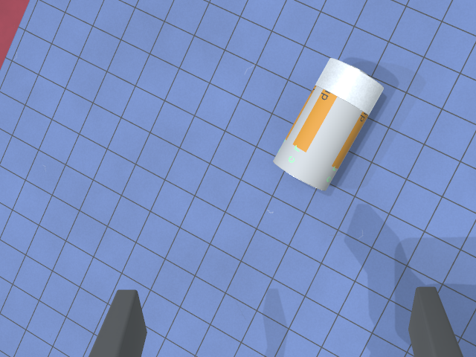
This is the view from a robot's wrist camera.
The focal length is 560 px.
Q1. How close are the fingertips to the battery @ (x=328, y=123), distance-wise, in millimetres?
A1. 104 millimeters

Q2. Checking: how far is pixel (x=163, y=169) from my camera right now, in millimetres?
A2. 267 millimeters

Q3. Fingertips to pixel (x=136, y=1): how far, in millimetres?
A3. 191 millimeters

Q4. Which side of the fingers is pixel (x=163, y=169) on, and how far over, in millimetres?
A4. 57 millimeters left

